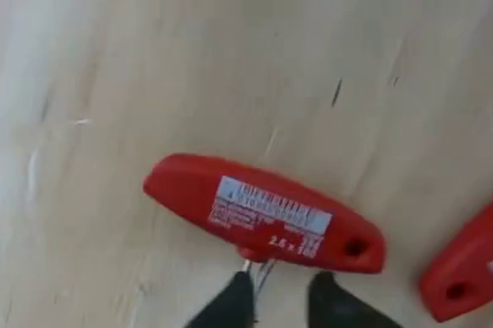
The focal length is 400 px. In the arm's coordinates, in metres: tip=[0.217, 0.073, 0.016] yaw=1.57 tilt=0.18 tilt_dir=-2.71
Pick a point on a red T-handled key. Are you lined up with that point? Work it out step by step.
Red T-handled key: at (263, 229)
Going straight down, the gripper lands at: (283, 267)
Error right in the picture ≈ -0.006 m
Error up in the picture ≈ 0.017 m
Picture right, in the arm's axes = (cos(yaw), sin(yaw)) = (cos(1.57), sin(1.57)) = (0.001, 1.000)
Picture up, in the arm's axes = (-sin(yaw), cos(yaw)) = (-1.000, 0.001)
Move = error right * picture right + error up * picture up = -0.006 * (0.001, 1.000) + 0.017 * (-1.000, 0.001) = (-0.017, -0.006) m
Goal = tip + move = (0.217, 0.073) + (-0.017, -0.006) = (0.200, 0.067) m
Distance to move = sqrt((-0.017)^2 + (-0.006)^2) = 0.018 m
Lined up (within 0.02 m)? 0.018 < 0.02, so yes
